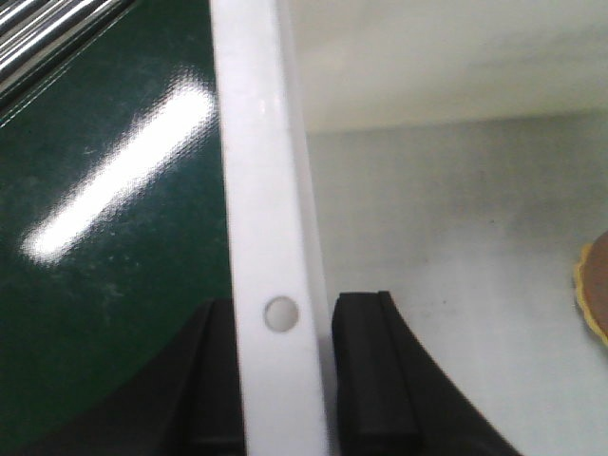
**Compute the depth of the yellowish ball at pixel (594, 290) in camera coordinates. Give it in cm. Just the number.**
28.5

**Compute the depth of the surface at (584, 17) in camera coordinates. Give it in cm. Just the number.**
21.3

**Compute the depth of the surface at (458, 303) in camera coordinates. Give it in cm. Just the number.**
29.4

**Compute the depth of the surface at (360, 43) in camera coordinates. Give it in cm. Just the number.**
20.9

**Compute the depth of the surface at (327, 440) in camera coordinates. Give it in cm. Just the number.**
7.7

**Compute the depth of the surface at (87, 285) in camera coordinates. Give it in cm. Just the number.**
30.6

